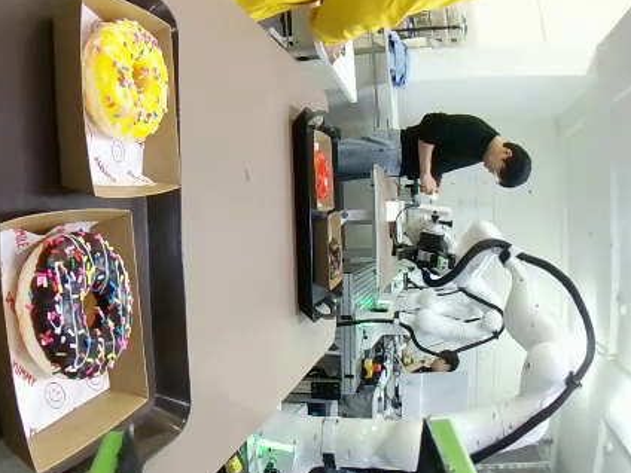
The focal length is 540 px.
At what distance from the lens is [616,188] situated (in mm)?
3603

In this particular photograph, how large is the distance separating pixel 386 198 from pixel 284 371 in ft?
6.628

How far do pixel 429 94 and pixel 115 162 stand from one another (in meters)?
4.617

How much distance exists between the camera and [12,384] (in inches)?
9.85

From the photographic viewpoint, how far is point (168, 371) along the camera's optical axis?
46.0 centimetres

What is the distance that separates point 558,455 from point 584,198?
229.3 cm

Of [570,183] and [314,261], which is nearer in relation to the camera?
[314,261]

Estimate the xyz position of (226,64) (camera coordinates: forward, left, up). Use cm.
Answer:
(65.2, 10.9, 21.8)

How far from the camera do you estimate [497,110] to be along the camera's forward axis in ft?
15.509

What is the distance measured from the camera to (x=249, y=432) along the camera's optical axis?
68.3 centimetres

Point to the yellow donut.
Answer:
[125, 78]

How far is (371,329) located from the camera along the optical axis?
2.857 metres

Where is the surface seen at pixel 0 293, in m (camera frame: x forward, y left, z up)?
(0.246, 0.164, -0.029)

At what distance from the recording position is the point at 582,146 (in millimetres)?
4292

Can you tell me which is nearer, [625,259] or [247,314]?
[247,314]

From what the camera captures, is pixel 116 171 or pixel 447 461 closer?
pixel 447 461

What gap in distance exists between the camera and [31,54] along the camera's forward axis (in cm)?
30.8

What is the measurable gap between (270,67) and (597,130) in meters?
3.971

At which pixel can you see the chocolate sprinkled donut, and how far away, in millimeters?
[79, 305], 296 millimeters
